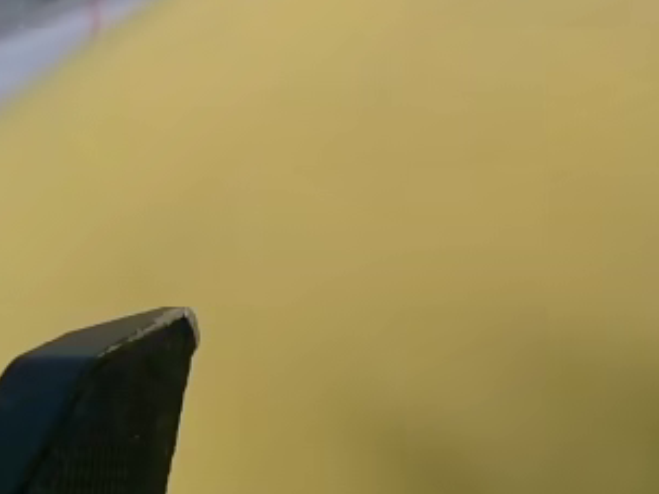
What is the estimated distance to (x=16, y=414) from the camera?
7.0 cm

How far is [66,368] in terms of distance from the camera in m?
0.074

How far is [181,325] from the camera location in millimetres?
100

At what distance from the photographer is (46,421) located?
0.222 feet
